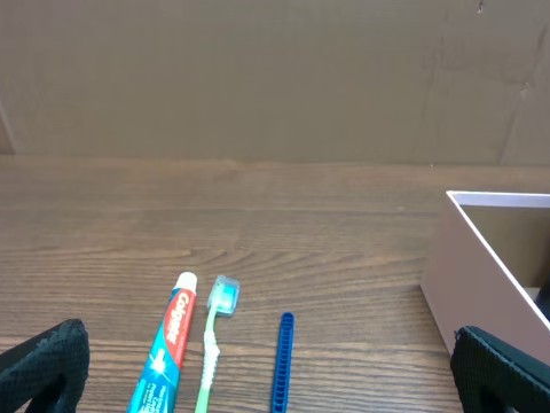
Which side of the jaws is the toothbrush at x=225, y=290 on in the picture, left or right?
left
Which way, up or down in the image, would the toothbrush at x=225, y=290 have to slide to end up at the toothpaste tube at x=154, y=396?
down
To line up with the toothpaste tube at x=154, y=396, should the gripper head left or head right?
left
